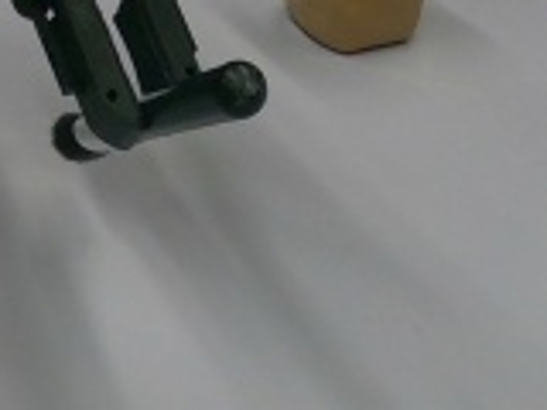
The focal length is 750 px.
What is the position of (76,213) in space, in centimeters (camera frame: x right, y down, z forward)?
(-8.0, 0.4, 30.5)

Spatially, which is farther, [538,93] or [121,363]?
[538,93]

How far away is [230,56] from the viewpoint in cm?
41.0

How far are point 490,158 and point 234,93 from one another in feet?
0.710

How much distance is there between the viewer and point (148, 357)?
24.7cm

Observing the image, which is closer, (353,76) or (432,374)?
(432,374)

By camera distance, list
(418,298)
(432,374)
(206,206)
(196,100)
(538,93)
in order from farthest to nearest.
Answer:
(538,93) → (206,206) → (418,298) → (432,374) → (196,100)

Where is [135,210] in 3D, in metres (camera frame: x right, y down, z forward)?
(-0.057, 0.003, 0.307)

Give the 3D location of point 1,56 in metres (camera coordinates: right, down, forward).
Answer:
(-0.144, -0.078, 0.405)

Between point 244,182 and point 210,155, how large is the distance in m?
0.025

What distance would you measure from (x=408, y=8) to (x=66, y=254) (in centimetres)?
23.2

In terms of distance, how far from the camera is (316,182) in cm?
32.5

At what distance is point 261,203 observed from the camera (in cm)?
31.3

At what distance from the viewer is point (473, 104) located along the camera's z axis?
37.9 cm

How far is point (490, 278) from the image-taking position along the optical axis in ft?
0.921

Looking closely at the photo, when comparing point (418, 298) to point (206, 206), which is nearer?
point (418, 298)

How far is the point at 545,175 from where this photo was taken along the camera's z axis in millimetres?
333

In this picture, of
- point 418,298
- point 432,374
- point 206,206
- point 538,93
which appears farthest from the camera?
point 538,93

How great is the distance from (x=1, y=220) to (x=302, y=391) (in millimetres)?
144

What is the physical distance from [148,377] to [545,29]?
331mm

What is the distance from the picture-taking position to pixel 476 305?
0.881ft

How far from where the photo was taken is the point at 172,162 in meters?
0.334

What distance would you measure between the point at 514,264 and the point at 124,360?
0.152m
